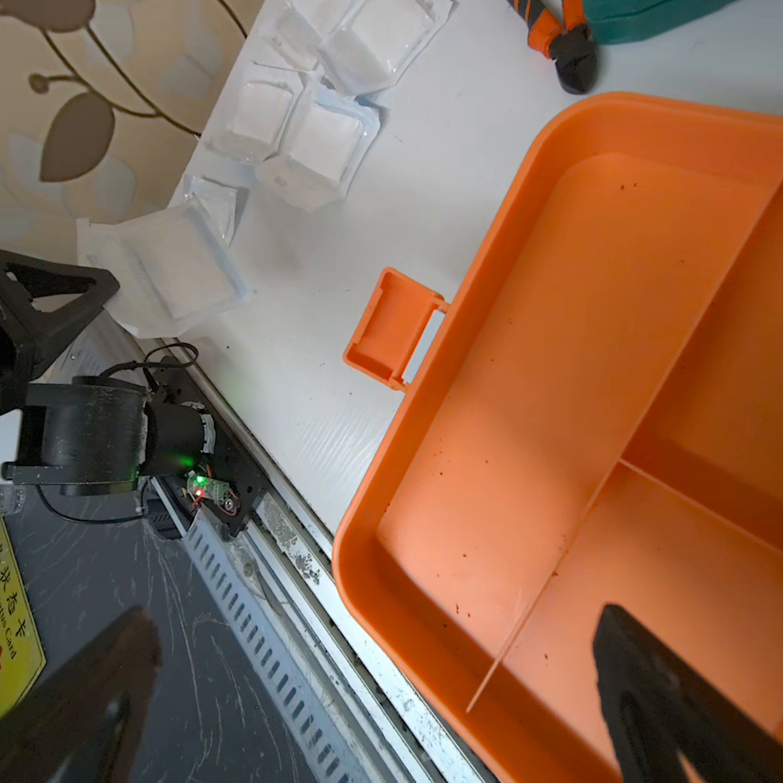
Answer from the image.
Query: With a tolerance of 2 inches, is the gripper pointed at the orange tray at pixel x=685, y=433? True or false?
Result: False
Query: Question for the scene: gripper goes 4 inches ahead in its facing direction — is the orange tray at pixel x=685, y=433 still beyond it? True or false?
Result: False
